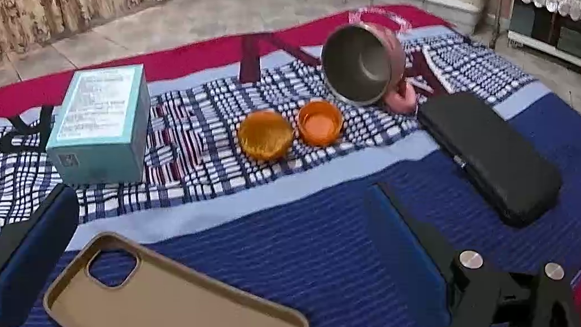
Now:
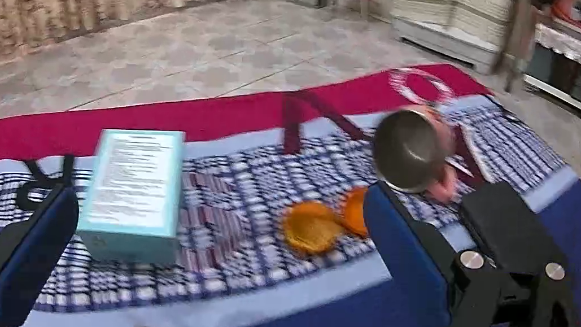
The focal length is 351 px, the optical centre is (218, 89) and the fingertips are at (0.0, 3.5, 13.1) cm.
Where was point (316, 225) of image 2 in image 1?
[271, 135]
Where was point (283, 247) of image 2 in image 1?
[242, 158]
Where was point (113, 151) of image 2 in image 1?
[81, 85]
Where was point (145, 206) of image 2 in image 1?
[107, 122]
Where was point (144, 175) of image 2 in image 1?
[108, 99]
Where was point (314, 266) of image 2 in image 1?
[272, 173]
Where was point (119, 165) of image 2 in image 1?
[86, 94]
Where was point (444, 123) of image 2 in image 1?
[401, 46]
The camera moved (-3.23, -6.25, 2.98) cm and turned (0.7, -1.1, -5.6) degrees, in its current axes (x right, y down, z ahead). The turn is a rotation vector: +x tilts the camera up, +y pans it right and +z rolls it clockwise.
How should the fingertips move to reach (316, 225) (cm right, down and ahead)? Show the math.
Match in image 1: (271, 135)
Lens distortion: too large to triangulate
Depth ≈ 24.8 cm
Right of the camera ≈ 7.6 cm
Down from the camera ≈ 10.5 cm
Offset = (right, down, depth) - fingertips = (7.6, 10.5, 24.8) - (0.0, 3.5, 13.1) = (7.6, 7.0, 11.7) cm
Between the fingers? no
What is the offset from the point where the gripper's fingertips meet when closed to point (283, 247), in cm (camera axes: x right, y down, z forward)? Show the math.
Match in image 1: (242, 158)
Lens distortion: too large to triangulate
Depth ≈ 25.3 cm
Right of the camera ≈ 5.2 cm
Down from the camera ≈ 12.5 cm
Offset = (right, down, depth) - fingertips = (5.2, 12.5, 25.3) - (0.0, 3.5, 13.1) = (5.2, 9.0, 12.2) cm
Between the fingers? no
